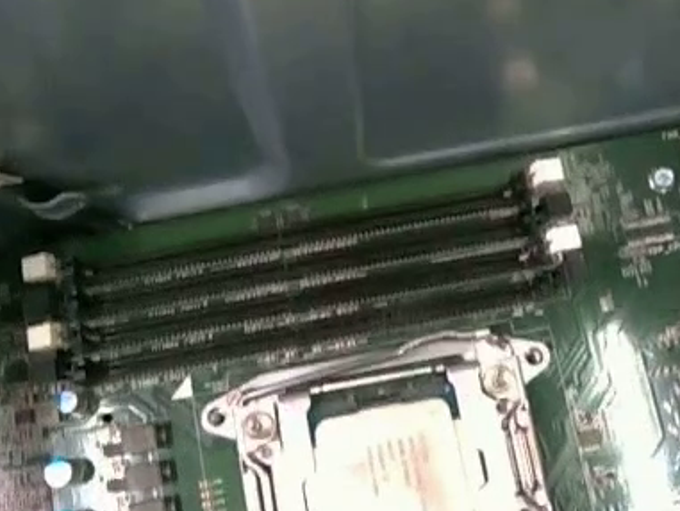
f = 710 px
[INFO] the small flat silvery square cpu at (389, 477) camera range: 19 centimeters
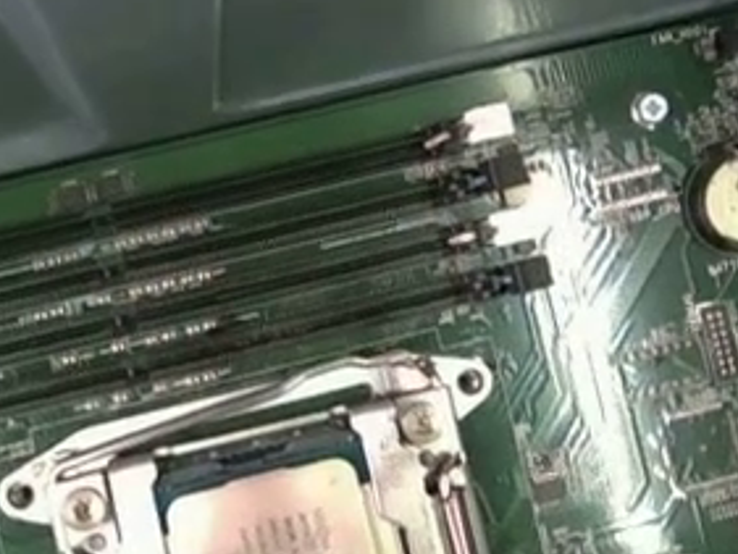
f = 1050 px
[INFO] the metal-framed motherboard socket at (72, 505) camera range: 20 centimeters
